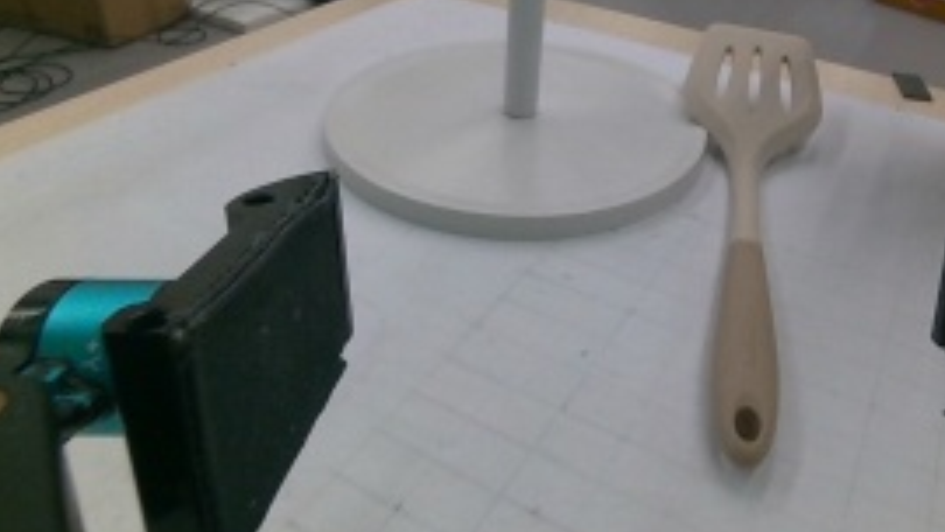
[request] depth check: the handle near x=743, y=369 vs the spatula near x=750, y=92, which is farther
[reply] The spatula
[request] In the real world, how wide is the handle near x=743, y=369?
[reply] 21 mm
